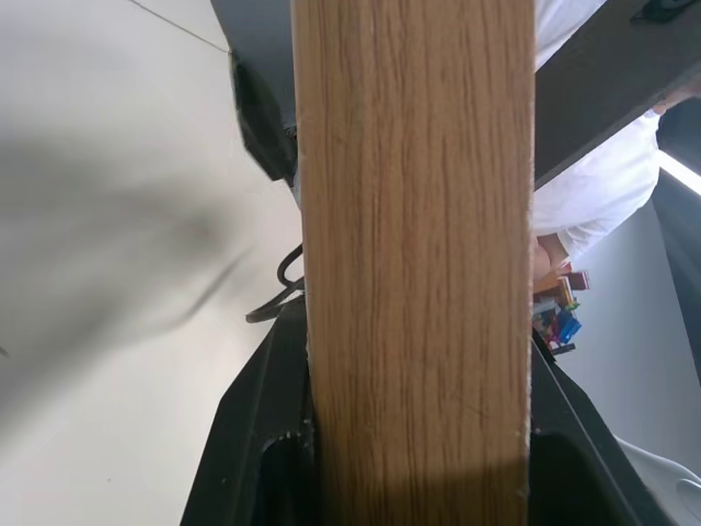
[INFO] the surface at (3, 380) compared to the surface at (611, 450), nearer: the surface at (611, 450)
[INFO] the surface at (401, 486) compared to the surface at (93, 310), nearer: the surface at (401, 486)
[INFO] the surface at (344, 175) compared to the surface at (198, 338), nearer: the surface at (344, 175)
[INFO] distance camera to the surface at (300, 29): 62 millimetres
